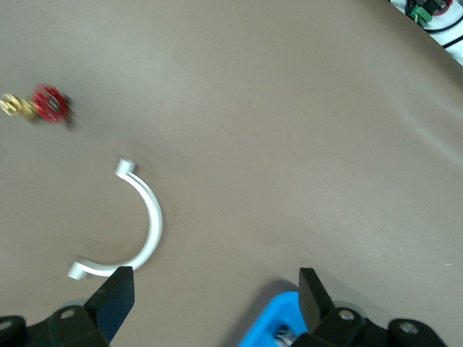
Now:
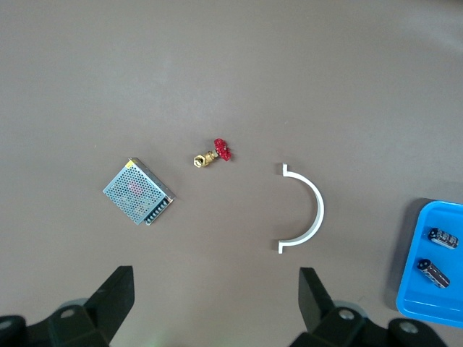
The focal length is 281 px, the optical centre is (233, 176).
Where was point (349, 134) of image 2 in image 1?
[230, 159]
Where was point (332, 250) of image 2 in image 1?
[149, 302]
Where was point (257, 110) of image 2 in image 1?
[125, 75]
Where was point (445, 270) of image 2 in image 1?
out of view
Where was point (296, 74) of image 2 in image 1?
[195, 51]
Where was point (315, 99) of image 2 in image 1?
[205, 94]
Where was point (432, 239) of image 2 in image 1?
[276, 340]
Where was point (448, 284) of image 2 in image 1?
out of view
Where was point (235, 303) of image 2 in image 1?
out of view
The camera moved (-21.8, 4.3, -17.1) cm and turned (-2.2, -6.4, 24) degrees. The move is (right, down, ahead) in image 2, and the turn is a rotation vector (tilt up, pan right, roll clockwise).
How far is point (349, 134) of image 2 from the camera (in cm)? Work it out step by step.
Match in image 1: (230, 159)
Lens distortion: small
With the camera's turn undone = (230, 159) rotated by (2.2, 6.4, -24) degrees = (252, 145)
Disparity in x = 252 − 349 = -97 px
Pixels from centre = 252 − 233 = 19 px
Depth = (focal length × move right − pixels from centre × move ahead) / disparity = (281 × (-21.8) − 19 × (-17.1)) / (-97) = (-6125.8 − (-324.9)) / (-97) = -5800.9 / (-97) = 59.8 cm
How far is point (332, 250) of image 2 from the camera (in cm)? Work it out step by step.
Match in image 1: (149, 302)
Lens distortion: small
With the camera's turn undone = (149, 302) rotated by (2.2, 6.4, -24) degrees = (236, 304)
Disparity in x = 236 − 332 = -96 px
Pixels from centre = 236 − 233 = 3 px
Depth = (focal length × move right − pixels from centre × move ahead) / disparity = (281 × (-21.8) − 3 × (-17.1)) / (-96) = (-6125.8 − (-51.3)) / (-96) = -6074.5 / (-96) = 63.3 cm
